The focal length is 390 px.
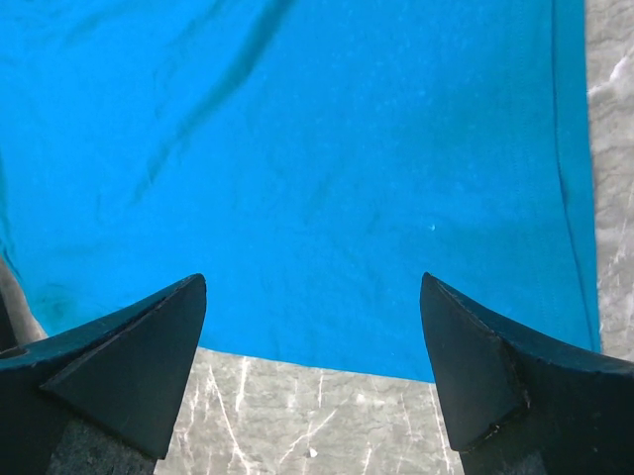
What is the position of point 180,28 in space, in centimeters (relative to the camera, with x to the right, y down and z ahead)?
(-11.3, -16.3, 30.3)

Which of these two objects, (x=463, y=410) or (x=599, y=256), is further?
(x=599, y=256)

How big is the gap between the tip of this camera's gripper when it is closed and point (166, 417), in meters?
0.065

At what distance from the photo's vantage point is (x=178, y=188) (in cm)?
33.8

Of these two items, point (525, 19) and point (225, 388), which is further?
point (225, 388)

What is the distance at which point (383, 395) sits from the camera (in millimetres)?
291

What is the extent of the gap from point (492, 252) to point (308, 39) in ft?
0.601

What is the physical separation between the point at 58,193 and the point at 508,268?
0.444 meters

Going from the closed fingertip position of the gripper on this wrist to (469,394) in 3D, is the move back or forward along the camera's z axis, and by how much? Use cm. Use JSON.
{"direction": "back", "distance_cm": 5.2}

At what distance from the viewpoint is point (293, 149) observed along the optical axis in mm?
281

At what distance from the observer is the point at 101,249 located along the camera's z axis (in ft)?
1.327

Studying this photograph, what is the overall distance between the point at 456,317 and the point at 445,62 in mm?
175

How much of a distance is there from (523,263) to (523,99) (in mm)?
94

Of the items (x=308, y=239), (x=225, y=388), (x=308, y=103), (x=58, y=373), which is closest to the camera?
(x=58, y=373)

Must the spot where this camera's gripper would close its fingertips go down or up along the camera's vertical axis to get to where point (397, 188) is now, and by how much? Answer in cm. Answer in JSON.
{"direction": "up", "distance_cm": 4.9}

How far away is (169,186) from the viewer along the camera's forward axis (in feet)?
1.123

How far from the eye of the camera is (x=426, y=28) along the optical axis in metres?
0.226

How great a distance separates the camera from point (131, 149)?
1.164 ft

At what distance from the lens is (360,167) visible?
262 millimetres

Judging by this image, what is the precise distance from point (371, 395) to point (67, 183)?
1.219ft

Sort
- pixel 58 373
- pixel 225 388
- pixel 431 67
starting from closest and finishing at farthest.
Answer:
pixel 58 373 → pixel 431 67 → pixel 225 388

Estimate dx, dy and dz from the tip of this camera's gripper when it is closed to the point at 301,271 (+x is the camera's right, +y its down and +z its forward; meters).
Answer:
(-0.013, 0.009, 0.151)

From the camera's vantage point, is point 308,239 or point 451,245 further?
point 308,239

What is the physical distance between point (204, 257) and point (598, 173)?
29.1cm

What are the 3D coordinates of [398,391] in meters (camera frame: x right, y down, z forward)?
(0.054, 0.114, 0.285)

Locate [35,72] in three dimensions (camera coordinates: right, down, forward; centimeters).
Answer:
(-29.5, -16.6, 39.2)

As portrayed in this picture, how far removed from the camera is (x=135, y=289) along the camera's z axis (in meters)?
0.393
